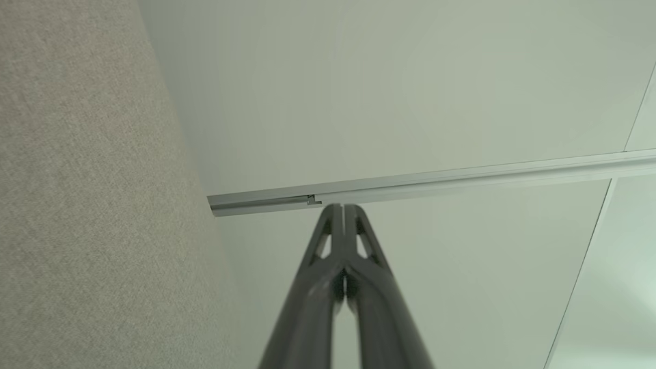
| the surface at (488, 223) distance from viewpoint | 85.9 centimetres |
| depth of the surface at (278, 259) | 89.5 centimetres |
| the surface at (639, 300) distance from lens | 103.3 centimetres |
